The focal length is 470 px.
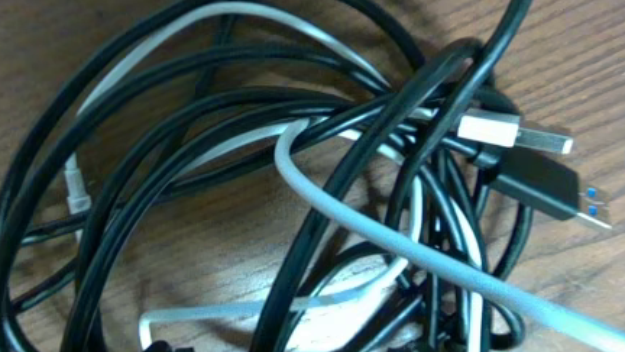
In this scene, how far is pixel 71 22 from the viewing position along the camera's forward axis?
0.139 metres

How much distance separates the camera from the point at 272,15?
5.55 inches

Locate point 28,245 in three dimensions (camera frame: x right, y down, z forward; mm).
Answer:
(-86, 21, 137)

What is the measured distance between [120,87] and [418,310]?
11.3 centimetres

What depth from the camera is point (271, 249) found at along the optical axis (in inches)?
5.88

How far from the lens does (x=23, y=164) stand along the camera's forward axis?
5.15 inches

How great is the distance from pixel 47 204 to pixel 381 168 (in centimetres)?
10.5

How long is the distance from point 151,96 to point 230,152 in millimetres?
30

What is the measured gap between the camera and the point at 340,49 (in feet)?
0.476

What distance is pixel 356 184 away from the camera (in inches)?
5.94

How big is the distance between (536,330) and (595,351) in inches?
0.94

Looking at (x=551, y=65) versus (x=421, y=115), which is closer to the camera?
(x=421, y=115)

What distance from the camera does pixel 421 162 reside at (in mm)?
126

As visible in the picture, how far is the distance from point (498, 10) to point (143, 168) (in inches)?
4.75

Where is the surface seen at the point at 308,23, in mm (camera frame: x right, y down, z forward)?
(-1, -45, 143)

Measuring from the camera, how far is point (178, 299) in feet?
0.482

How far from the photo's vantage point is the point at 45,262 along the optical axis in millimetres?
141

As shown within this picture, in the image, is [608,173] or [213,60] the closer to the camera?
[213,60]

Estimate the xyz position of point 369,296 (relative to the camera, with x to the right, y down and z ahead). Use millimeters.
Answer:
(18, 38, 149)

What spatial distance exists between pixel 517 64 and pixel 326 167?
7.0 centimetres

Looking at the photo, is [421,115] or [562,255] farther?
[562,255]
